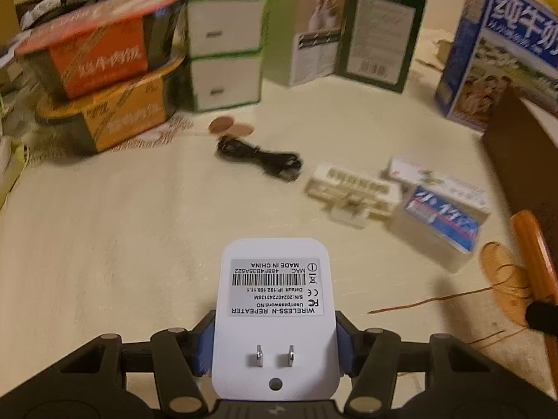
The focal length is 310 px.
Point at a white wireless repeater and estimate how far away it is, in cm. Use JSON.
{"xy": [274, 310], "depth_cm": 13.5}
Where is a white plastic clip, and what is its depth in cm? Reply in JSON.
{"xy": [352, 190], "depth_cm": 27.1}
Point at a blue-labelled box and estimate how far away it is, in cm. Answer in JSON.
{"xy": [441, 223], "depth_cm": 25.3}
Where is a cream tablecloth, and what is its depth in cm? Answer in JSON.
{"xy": [120, 236], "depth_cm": 26.2}
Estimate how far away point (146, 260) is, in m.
0.248
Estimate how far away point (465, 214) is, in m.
0.263
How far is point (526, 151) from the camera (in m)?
0.289
